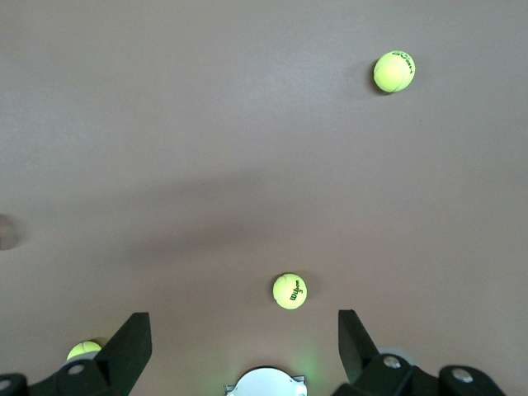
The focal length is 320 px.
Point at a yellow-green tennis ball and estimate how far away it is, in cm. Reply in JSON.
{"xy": [394, 69], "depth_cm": 53.0}
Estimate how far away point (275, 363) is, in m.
0.725
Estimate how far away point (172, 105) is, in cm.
58.7
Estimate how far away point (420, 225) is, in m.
0.650
